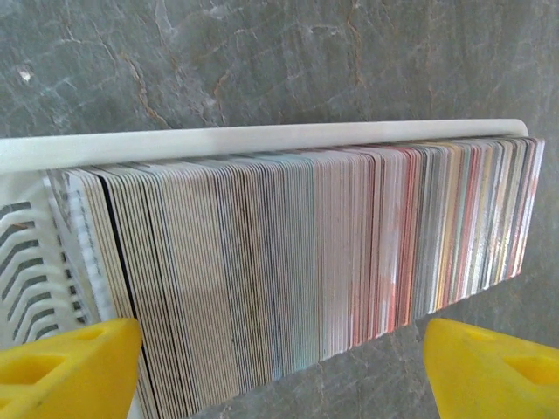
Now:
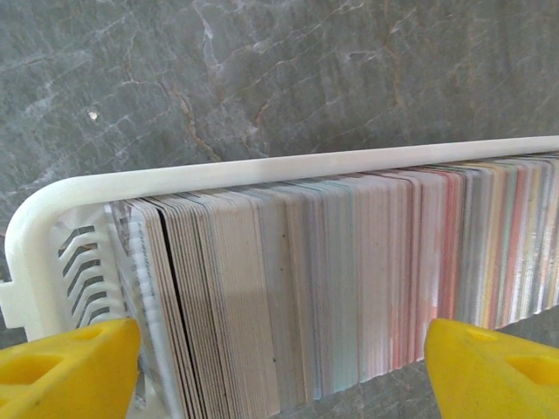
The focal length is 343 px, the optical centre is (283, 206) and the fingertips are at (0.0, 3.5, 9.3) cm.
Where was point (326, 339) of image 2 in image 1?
[286, 317]
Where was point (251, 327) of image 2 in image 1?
[207, 306]
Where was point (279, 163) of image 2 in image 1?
[236, 133]
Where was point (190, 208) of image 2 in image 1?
[138, 177]
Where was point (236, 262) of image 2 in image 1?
[190, 237]
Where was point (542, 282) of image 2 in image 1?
[491, 259]
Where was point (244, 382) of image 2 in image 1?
[201, 365]
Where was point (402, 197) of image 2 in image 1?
[363, 172]
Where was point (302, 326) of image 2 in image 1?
[261, 304]
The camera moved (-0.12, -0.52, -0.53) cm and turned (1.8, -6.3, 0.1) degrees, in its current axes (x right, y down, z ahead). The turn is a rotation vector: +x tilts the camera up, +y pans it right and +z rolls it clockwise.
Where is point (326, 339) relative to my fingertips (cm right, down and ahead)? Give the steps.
In image 1: (286, 317)
Lens distortion: small
Corrected for the turn = (286, 317) rotated by (-1.8, 6.3, -0.1) degrees = (324, 330)
Disparity in y = 330 - 339 = -9 px, too small to triangulate
Depth by eye ≈ 12.6 cm
Right of the camera = (x - centre x) * depth / focal length = (326 - 283) * 12.6 / 343 = 1.6 cm
Down from the camera = (y - centre y) * depth / focal length = (339 - 206) * 12.6 / 343 = 4.9 cm
From the fingertips = (right, down, depth) - fingertips = (1.6, 4.9, 12.6) - (0.0, 3.5, 9.3) = (1.6, 1.4, 3.3) cm
Between the fingers? no
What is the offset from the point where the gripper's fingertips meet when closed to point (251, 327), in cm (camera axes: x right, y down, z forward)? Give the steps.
In image 1: (207, 306)
Lens distortion: small
Corrected for the turn = (207, 306) rotated by (-1.8, 6.3, -0.1) degrees = (245, 316)
Disparity in y = 316 - 327 = -11 px
Pixels from centre = 316 - 206 = 110 px
Depth = (focal length * move down - pixels from centre * move ahead) / disparity = (343 * (-0.52) - 110 * (-0.53)) / (-11) = (-178.36 - (-58.3)) / (-11) = -120.06 / (-11) = 10.9 cm
Right of the camera = (x - centre x) * depth / focal length = (251 - 283) * 10.9 / 343 = -1.0 cm
Down from the camera = (y - centre y) * depth / focal length = (327 - 206) * 10.9 / 343 = 3.8 cm
From the fingertips = (right, down, depth) - fingertips = (-1.0, 3.8, 10.9) - (0.0, 3.5, 9.3) = (-1.0, 0.3, 1.6) cm
Between the fingers? maybe
